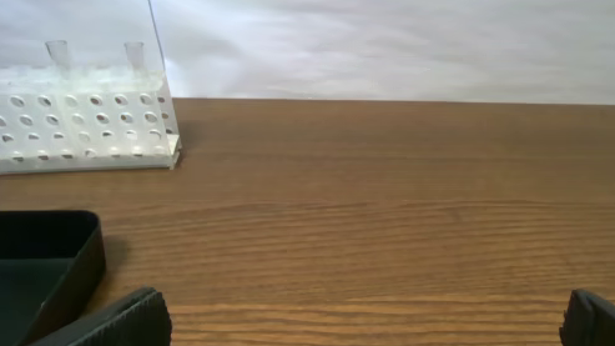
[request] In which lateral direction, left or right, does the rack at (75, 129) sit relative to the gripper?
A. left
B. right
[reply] A
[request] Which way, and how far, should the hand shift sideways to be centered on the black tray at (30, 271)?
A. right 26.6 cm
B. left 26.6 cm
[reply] B
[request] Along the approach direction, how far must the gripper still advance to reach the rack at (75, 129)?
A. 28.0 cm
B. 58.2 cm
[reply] A
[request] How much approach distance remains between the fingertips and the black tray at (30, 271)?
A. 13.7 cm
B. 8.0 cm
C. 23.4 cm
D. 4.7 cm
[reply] A
